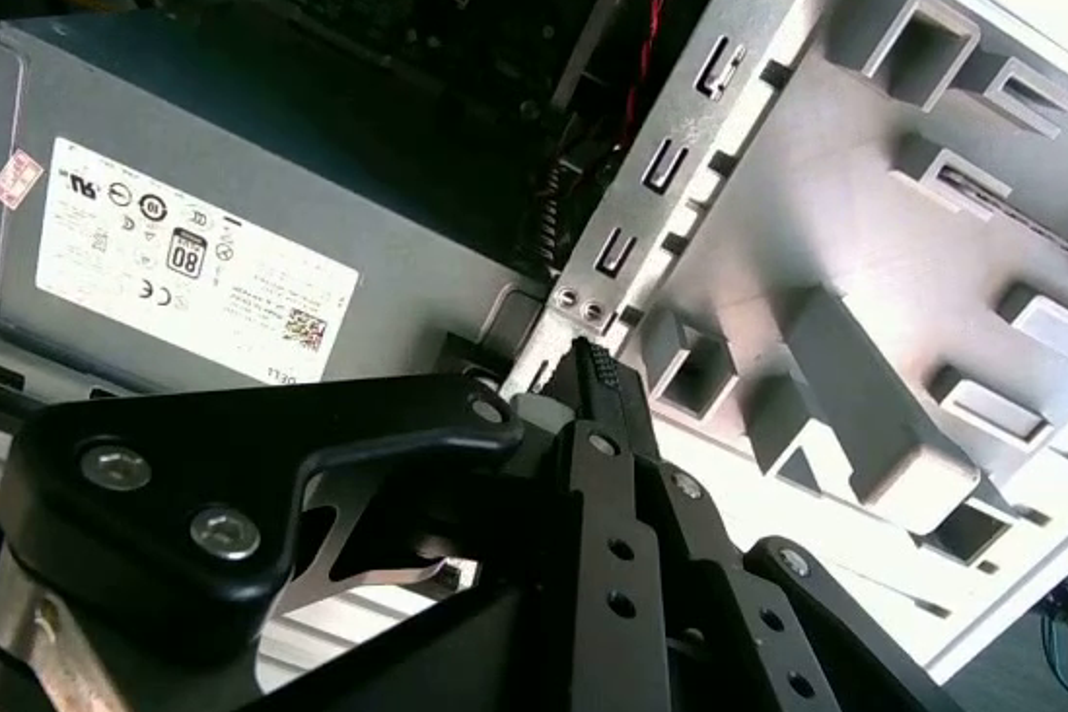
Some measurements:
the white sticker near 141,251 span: 77 millimetres
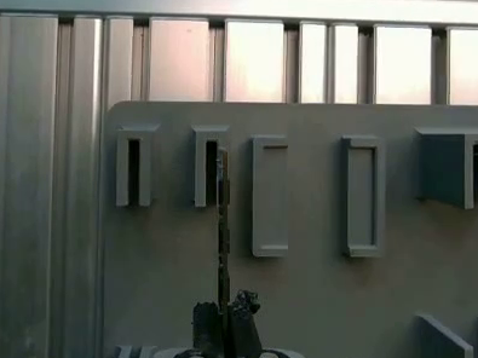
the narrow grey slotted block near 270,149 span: 59 millimetres
